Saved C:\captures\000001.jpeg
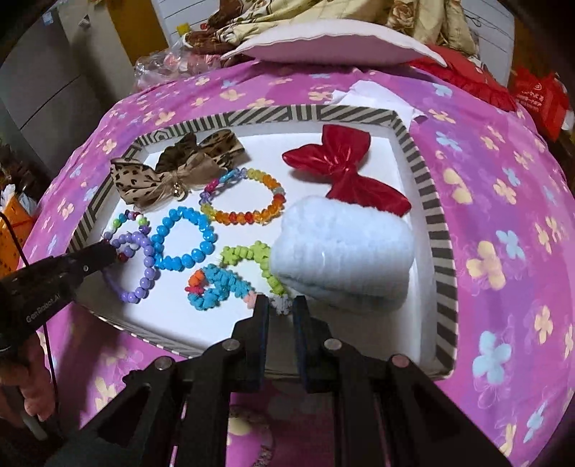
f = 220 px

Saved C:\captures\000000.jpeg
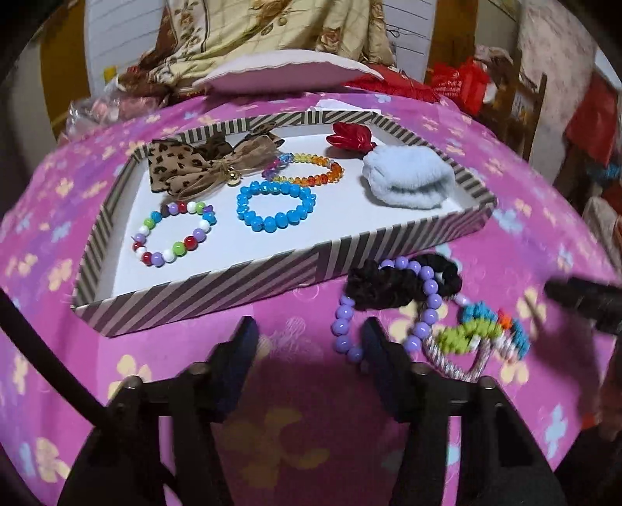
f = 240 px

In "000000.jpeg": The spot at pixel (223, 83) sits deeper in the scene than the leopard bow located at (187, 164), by 7 inches.
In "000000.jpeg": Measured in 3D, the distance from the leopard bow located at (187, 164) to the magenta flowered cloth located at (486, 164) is 18 inches.
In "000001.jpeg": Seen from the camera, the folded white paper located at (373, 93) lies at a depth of 9 inches.
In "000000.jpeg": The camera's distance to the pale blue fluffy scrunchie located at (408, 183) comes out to 7 inches.
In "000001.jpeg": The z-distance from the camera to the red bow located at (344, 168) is 6 inches.
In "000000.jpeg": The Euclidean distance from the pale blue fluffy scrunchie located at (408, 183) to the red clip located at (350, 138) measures 4 inches.
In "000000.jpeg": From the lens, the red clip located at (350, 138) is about 10 inches away.
